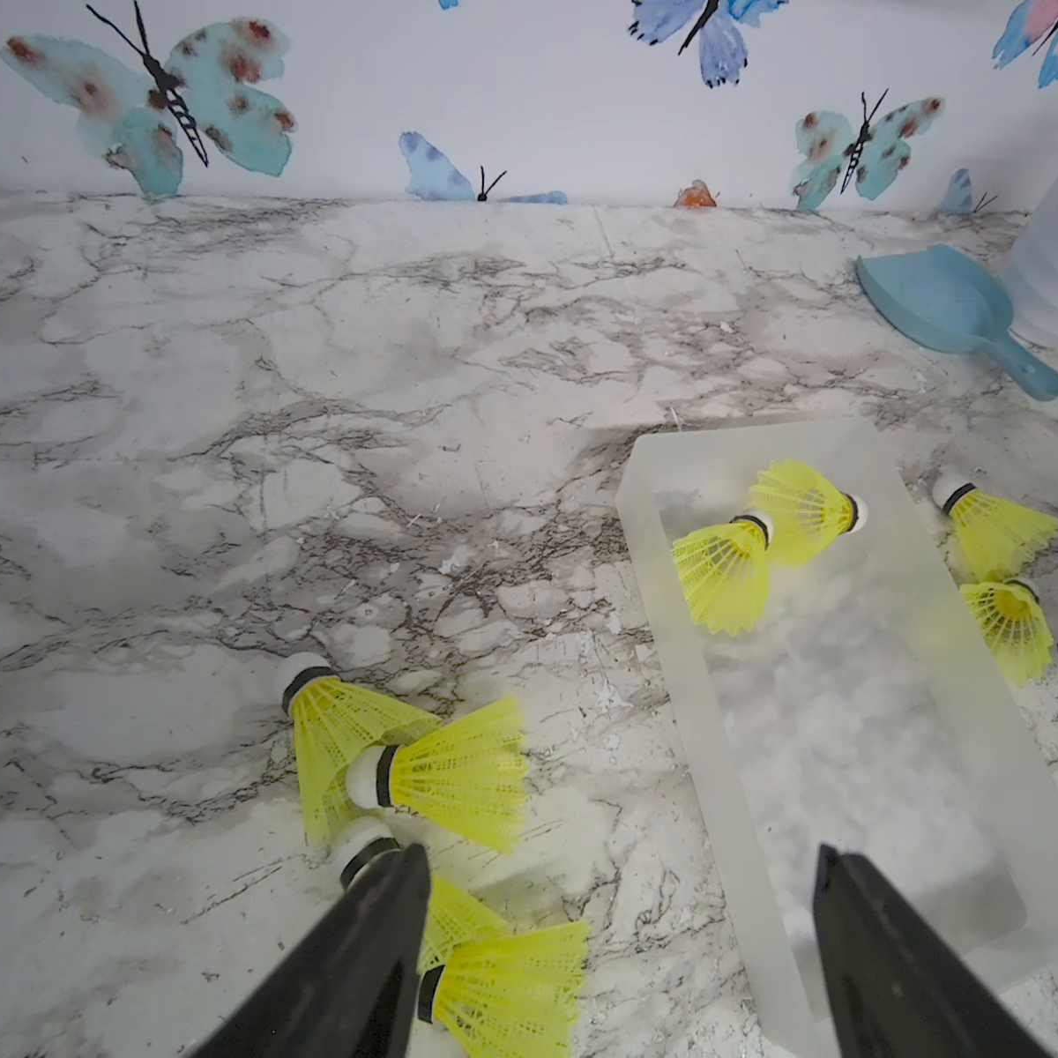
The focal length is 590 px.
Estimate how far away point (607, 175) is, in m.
0.506
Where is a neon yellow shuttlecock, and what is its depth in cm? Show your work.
Pixel: (812, 512)
Edges: (771, 465), (827, 547)
Size in pixels = sqrt((827 - 771)^2 + (547 - 465)^2) = 99 px
Physical size: about 5.8 cm
Depth = focal length * physical size / size in pixels = 590 * 5.8 / 99 = 34.6 cm
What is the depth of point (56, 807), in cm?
25.2
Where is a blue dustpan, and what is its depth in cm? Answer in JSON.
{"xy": [941, 299], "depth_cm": 56.0}
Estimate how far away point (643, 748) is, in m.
0.321
